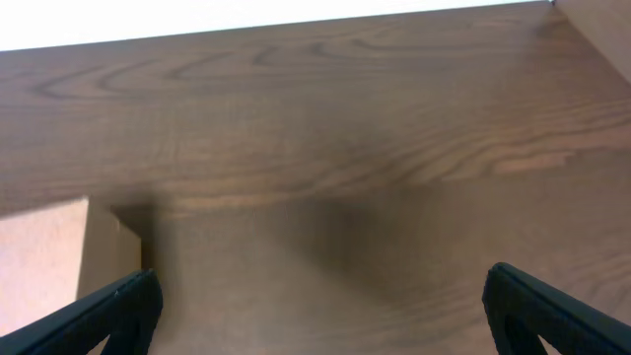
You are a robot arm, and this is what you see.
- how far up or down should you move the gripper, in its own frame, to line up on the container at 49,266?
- 8.9 centimeters down
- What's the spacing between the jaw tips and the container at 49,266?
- around 24.5 centimeters
